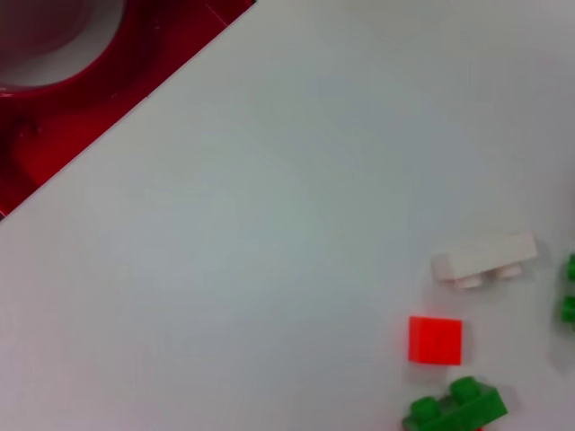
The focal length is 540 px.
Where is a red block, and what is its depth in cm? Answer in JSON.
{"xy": [434, 337], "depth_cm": 18.9}
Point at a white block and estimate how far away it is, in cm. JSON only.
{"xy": [462, 265], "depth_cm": 18.8}
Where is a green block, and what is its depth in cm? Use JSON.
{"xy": [473, 404], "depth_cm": 18.2}
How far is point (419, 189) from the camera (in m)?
0.205
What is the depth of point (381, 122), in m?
0.207
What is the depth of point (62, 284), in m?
0.187
